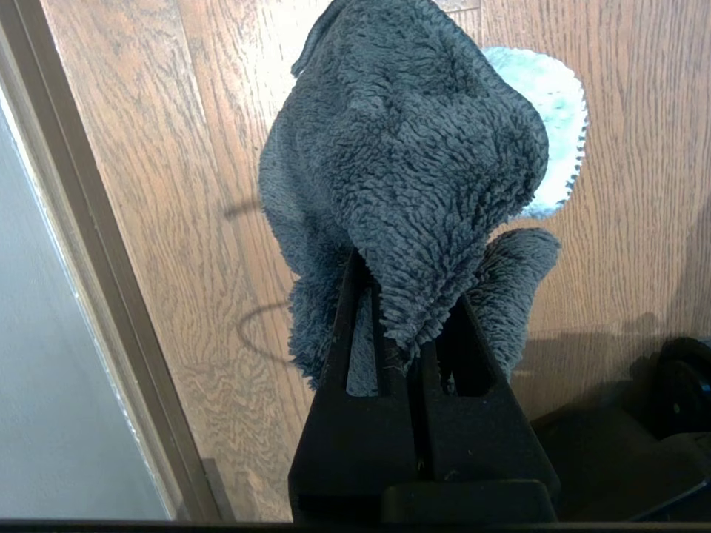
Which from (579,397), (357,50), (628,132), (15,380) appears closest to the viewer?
(357,50)

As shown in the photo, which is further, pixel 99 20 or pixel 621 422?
pixel 621 422

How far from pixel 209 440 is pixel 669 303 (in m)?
0.557

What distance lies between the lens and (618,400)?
563mm

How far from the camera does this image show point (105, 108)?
44.8 centimetres

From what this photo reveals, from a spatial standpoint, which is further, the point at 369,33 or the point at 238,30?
the point at 238,30

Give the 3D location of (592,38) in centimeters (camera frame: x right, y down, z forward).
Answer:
(20.5, -19.7, 41.5)

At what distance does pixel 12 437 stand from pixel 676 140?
0.620m

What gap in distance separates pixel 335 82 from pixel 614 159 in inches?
16.90

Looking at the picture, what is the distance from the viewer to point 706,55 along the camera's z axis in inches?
16.41

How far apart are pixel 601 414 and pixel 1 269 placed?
0.605m

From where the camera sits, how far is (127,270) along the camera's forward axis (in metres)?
0.501

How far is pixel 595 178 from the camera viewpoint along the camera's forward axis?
0.464 meters

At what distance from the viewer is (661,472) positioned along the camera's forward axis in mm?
349

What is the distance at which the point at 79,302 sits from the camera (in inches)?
17.48

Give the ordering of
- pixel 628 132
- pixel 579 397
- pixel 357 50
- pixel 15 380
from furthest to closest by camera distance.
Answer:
pixel 579 397 → pixel 628 132 → pixel 15 380 → pixel 357 50

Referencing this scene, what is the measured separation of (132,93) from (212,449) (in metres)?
0.426

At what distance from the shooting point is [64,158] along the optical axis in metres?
0.422

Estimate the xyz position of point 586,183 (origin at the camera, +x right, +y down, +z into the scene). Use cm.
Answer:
(22.4, -8.0, 46.6)

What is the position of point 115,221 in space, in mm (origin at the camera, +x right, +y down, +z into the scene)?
(-245, -46, 490)

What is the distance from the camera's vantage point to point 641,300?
1.678 feet

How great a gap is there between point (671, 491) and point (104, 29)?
0.578 m

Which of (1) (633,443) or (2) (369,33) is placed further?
(1) (633,443)
